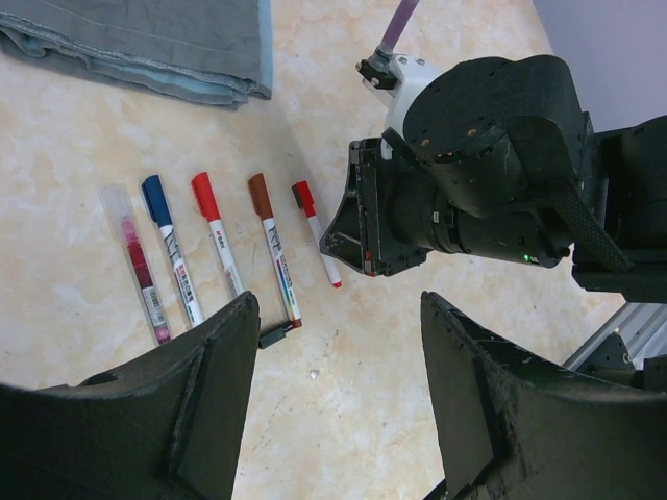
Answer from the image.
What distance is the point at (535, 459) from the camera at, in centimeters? 6.2
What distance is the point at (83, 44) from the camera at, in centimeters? 30.1
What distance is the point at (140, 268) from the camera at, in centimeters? 30.7
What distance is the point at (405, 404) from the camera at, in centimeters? 40.4
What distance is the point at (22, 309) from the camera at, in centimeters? 27.5
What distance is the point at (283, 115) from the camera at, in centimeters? 39.7
